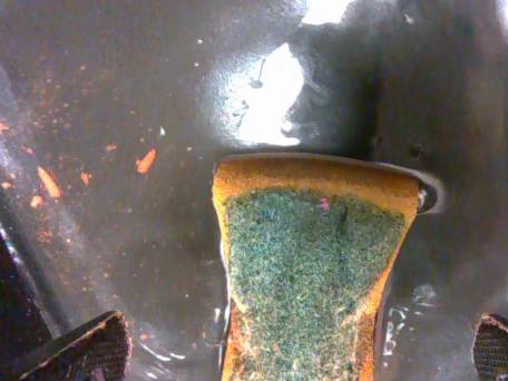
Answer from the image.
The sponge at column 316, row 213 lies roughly 0.03 m from the fingertips.
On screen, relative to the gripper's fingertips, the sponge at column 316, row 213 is higher.
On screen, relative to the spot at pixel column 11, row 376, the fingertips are higher.
